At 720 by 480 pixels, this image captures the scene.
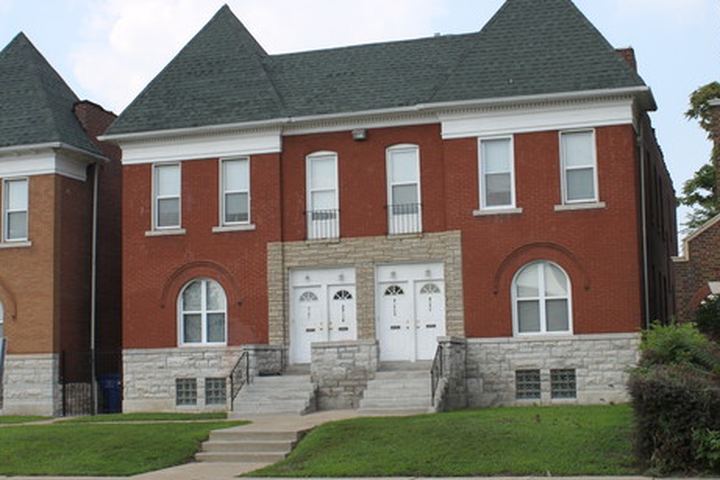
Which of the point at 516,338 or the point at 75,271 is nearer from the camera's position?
the point at 516,338

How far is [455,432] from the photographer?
18.3 meters

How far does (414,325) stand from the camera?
27307mm

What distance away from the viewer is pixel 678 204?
55024 millimetres

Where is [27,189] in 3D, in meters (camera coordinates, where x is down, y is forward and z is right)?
(-1.47, 31.20, -9.79)

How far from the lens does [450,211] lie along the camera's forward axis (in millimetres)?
27002

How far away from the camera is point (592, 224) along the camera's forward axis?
25.9 m

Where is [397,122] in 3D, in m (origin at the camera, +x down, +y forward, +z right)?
(-3.13, 28.14, 1.00)

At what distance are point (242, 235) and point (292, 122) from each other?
132 inches

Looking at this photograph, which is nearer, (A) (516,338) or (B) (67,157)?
(A) (516,338)

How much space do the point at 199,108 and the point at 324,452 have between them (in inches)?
559

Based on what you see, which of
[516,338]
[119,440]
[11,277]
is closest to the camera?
[119,440]

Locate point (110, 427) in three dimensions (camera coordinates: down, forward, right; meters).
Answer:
(3.90, 22.05, -5.20)

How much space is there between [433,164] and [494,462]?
1253cm

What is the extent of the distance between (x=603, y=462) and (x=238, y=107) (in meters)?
16.6

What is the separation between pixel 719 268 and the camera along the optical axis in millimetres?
25831

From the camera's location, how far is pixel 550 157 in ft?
86.7

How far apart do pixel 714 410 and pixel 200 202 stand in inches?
676

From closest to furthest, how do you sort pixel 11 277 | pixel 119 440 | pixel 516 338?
1. pixel 119 440
2. pixel 516 338
3. pixel 11 277

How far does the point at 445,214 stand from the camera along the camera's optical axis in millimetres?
27363

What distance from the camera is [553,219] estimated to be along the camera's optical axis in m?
26.2

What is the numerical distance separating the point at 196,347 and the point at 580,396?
10.4 metres

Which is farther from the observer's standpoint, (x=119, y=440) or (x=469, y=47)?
(x=469, y=47)
